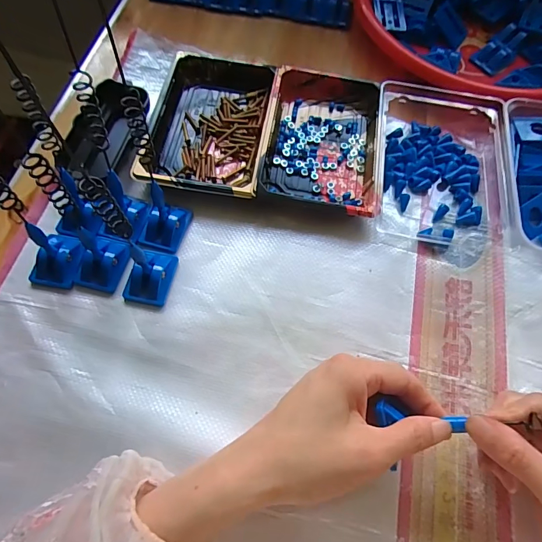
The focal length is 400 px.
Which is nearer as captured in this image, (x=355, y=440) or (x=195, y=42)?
(x=355, y=440)

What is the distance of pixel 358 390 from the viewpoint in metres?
0.234

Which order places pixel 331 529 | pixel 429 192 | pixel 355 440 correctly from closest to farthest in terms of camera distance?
pixel 355 440 → pixel 331 529 → pixel 429 192

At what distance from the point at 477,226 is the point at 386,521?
0.254 m

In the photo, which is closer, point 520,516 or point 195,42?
point 520,516

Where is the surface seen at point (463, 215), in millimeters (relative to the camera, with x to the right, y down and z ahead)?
(175, -50, 369)

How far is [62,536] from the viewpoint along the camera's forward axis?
0.186 metres

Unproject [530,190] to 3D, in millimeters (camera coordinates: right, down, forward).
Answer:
(236, -73, 368)

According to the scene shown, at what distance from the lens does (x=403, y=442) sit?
0.224 m

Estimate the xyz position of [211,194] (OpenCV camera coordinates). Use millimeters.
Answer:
(-52, -67, 356)

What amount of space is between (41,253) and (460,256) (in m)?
0.350

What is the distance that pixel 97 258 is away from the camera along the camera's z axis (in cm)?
32.0

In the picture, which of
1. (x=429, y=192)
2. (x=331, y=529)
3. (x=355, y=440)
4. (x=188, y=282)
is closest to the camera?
(x=355, y=440)

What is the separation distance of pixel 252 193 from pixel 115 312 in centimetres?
14.8

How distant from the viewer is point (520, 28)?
461mm

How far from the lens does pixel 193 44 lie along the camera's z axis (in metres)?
0.464

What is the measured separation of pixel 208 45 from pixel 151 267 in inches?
11.74

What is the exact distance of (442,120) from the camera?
422mm

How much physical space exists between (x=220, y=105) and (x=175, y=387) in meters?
0.281

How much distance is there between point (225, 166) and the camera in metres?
0.385

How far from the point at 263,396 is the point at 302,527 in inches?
3.38

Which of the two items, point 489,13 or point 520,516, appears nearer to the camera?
point 520,516

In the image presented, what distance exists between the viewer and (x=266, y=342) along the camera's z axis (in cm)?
31.2
